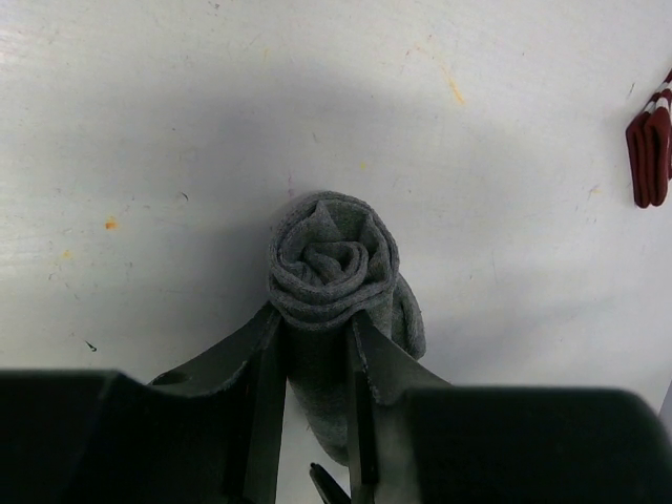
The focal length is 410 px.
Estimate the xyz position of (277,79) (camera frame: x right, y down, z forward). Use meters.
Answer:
(-0.018, -0.057, 0.133)

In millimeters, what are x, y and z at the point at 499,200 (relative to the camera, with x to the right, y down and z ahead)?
(84, -28, 210)

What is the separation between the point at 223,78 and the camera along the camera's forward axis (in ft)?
0.41

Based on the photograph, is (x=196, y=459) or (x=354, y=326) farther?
(x=354, y=326)

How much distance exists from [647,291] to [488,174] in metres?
0.26

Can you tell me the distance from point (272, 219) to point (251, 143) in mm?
27

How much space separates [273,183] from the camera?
14.2cm

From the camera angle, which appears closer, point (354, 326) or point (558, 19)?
point (354, 326)

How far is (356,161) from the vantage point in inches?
6.21

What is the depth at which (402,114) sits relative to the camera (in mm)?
163

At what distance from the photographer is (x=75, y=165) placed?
11.0cm

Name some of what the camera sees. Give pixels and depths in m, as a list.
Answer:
- grey sock (334, 263): 0.133 m

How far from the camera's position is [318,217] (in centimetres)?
13.7

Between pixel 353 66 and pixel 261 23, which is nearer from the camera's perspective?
pixel 261 23

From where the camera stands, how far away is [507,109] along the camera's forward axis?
195 millimetres

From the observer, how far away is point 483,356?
0.24m

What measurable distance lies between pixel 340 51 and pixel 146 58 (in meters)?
0.06
